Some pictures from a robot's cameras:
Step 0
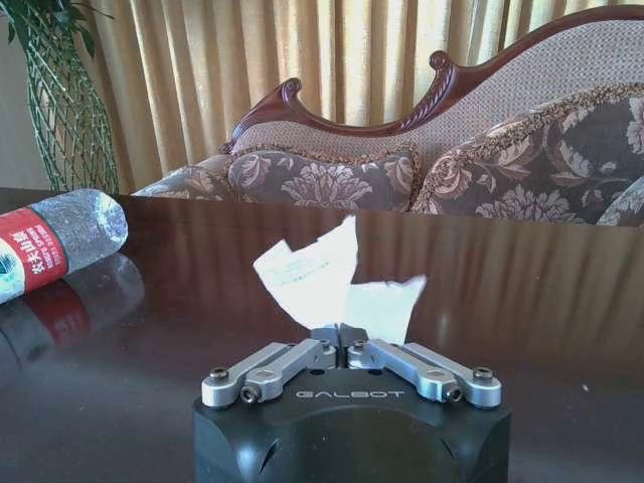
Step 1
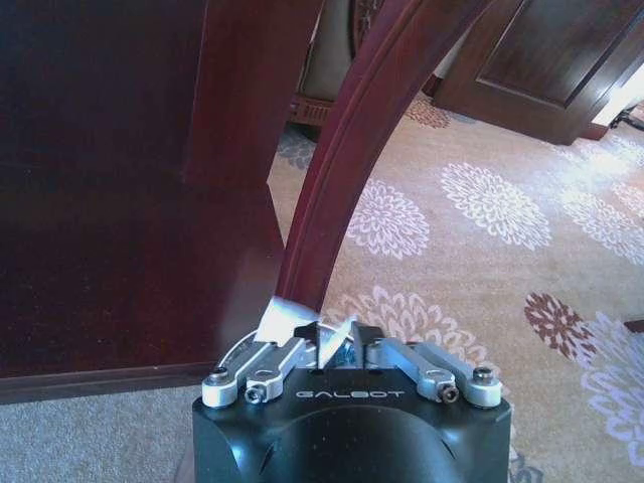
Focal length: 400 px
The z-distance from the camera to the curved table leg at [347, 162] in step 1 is 46 cm.
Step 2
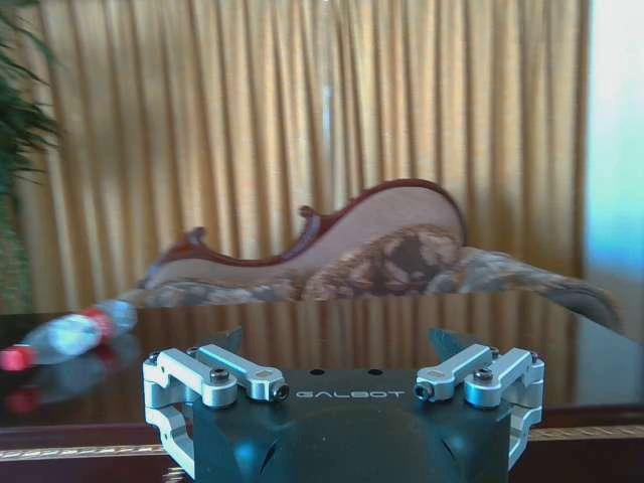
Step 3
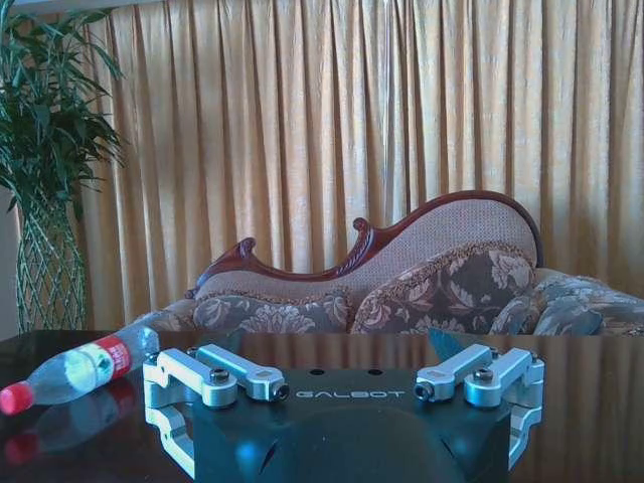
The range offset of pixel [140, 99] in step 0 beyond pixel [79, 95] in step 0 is 63 cm.
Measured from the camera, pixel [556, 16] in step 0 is 170 cm away.
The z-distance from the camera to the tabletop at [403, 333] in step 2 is 65 cm.
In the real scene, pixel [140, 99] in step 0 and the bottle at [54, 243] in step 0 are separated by 237 cm, point to point.
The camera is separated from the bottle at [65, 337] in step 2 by 59 cm.
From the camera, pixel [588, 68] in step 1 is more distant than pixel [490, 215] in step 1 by 45 cm.
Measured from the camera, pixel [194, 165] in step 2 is 252 cm away.
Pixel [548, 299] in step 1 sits 111 cm from the camera.
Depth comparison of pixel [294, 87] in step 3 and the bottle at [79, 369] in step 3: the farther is pixel [294, 87] in step 3.
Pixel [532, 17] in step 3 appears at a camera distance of 218 cm.
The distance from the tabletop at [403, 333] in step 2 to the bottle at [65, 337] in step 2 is 52 cm.
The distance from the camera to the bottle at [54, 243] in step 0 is 30 cm.
